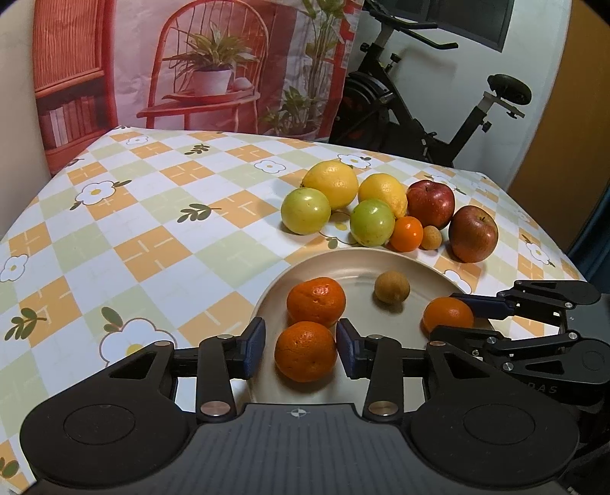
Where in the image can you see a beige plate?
(355, 263)

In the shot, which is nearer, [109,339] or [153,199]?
[109,339]

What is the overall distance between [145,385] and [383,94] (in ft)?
4.656

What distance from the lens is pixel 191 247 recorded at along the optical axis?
0.242 metres

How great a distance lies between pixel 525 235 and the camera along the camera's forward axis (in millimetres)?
393

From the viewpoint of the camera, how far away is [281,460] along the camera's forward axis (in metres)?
0.044

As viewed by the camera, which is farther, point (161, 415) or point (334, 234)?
point (334, 234)

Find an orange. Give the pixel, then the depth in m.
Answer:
[306, 351], 0.148 m

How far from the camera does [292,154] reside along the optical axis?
43.0 cm

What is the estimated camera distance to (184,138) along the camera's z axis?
16.78 inches

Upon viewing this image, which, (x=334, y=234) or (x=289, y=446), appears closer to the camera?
(x=289, y=446)

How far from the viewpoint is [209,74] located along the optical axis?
2.316ft

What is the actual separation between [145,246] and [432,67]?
62.68 inches

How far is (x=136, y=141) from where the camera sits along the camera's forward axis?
39.9 cm

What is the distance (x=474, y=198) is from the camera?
1.488ft

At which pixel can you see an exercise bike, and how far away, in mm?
(396, 101), 1151 mm

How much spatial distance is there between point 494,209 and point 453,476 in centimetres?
54.0

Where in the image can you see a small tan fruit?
(431, 237)

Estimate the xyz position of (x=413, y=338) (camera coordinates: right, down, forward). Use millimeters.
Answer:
(89, 63, 204)

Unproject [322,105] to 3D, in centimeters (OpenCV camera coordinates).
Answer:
(11.0, -69.7, 117.3)

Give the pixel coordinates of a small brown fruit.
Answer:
(392, 286)

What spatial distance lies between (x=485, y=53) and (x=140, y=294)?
164.0 cm

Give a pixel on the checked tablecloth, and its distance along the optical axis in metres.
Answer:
(153, 213), 0.266 metres
